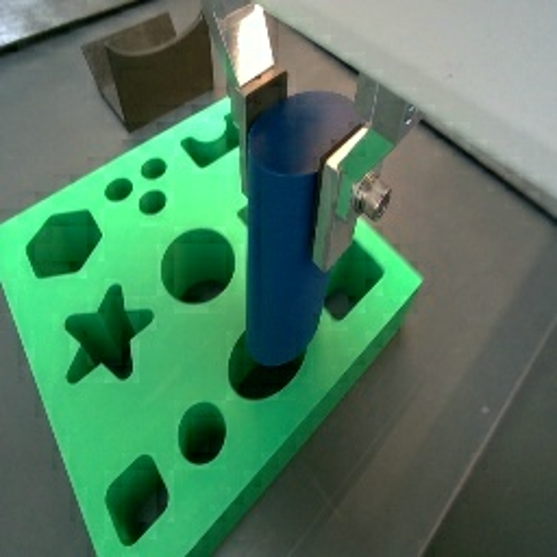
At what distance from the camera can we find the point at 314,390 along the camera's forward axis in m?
0.203

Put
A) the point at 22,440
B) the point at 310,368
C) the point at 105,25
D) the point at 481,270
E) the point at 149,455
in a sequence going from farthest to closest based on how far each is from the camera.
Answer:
the point at 105,25 > the point at 481,270 > the point at 22,440 > the point at 310,368 > the point at 149,455

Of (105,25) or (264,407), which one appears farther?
(105,25)

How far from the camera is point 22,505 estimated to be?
0.214 meters

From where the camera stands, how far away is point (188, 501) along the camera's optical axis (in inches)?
6.84

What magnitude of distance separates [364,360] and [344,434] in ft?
0.139

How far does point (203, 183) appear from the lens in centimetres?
28.2

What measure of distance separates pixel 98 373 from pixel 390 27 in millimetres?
203

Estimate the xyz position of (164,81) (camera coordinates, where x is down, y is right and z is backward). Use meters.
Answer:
(-0.172, -0.124, -0.389)

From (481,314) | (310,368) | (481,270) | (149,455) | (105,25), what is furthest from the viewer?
(105,25)

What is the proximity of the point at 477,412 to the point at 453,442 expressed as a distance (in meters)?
0.029

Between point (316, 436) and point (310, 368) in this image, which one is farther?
point (316, 436)

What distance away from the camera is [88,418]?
0.628ft

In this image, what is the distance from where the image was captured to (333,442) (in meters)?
0.238

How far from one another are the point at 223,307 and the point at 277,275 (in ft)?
0.297

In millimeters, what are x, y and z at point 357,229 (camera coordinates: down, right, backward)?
(-30, 66, -263)

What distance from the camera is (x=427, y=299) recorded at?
29.6 cm

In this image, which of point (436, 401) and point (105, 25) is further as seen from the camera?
point (105, 25)

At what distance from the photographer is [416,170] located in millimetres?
376

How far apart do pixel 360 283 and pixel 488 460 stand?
0.414 ft

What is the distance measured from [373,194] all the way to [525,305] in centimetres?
27.0

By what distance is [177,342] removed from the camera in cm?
21.5

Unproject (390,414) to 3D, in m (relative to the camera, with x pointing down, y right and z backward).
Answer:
(0.073, 0.087, -0.248)
